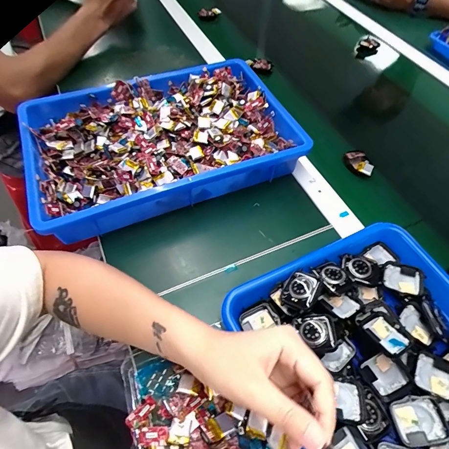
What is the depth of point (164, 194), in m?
0.448
